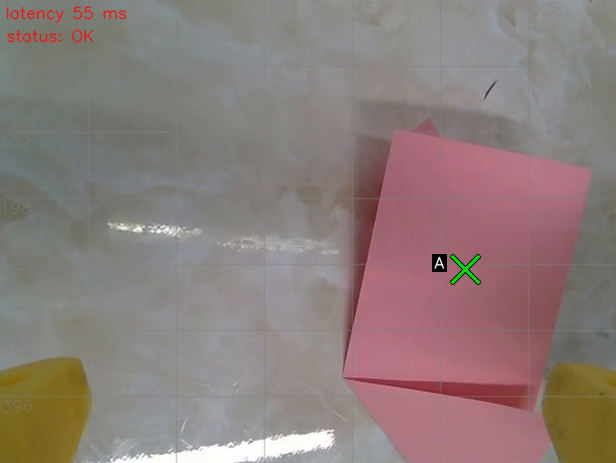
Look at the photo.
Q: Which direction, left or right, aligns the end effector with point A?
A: Right
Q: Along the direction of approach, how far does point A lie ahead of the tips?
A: 0.083 meters
